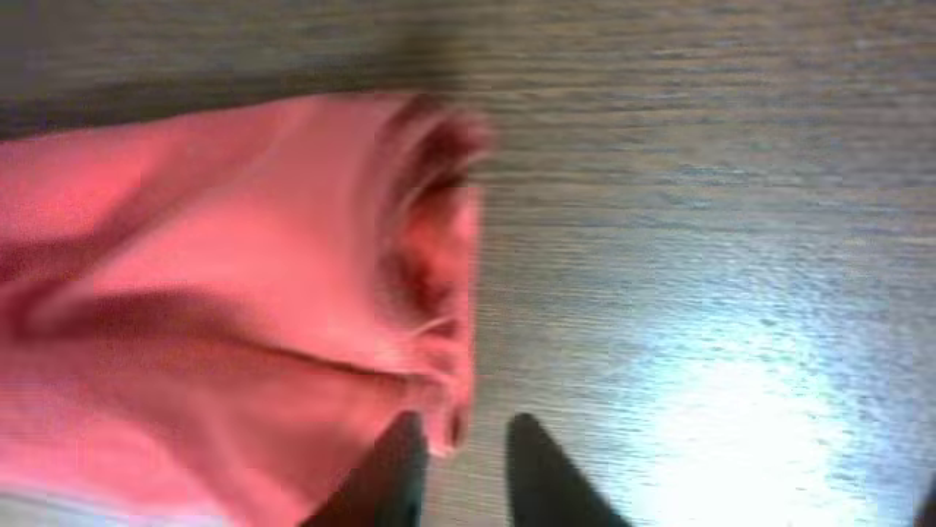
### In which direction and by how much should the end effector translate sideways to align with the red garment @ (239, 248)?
Something like 7.3 centimetres to the left.

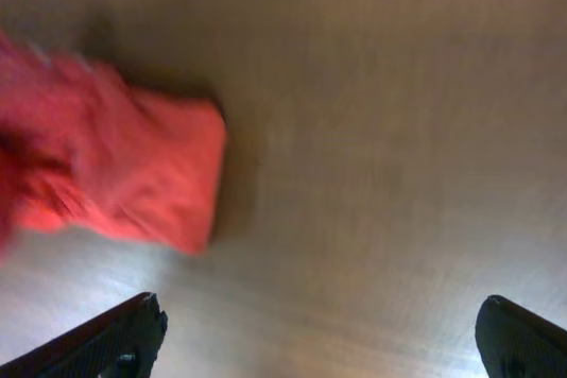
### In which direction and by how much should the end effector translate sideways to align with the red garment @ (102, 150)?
Something like 16.9 centimetres to the left.

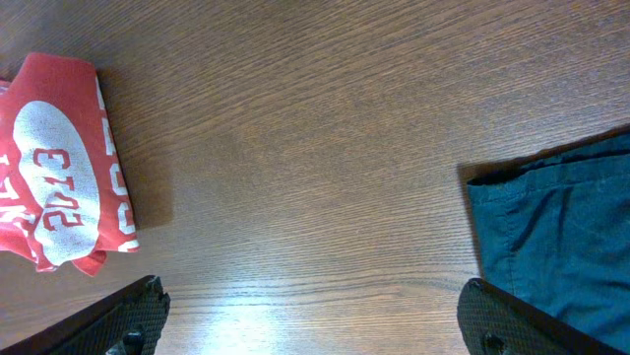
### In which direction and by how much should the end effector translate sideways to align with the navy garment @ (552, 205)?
Something like 15.0 centimetres to the right.

